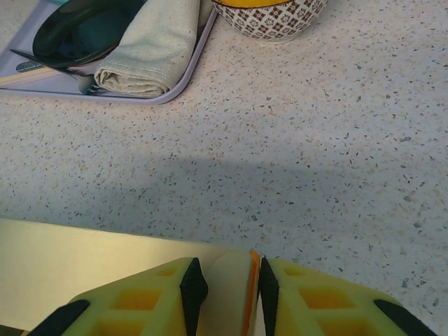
In the plane normal to the approach direction, the tool must move to align with the patterned bowl at (x=276, y=24) by 4 centimeters right and 8 centimeters up.
The gap from the gripper tips to the tray at (x=58, y=87) is around 34 centimeters.
Aiming the end effector at the towel at (x=150, y=59) requires, in the camera image, a move up.
Lining my fingers up with the towel at (x=150, y=59) takes a sideways move of 7 centimeters left.
